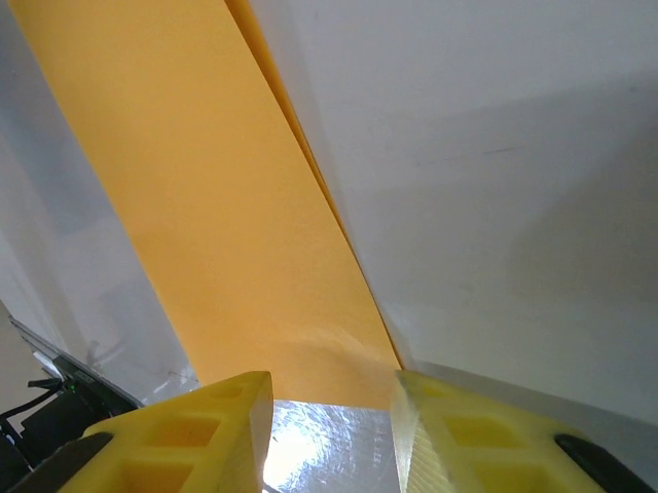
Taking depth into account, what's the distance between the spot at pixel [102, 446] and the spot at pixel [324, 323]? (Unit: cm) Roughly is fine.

6 cm

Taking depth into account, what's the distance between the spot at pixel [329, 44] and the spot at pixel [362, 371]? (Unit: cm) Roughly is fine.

8 cm

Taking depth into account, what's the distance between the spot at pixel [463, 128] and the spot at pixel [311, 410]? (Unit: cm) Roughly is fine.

12 cm

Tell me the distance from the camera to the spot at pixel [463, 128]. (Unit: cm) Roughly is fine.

6 cm

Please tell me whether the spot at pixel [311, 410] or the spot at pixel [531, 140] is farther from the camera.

The spot at pixel [311, 410]

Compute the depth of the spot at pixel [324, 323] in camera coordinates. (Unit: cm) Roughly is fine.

11 cm

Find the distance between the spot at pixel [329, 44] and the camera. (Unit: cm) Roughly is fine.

7 cm

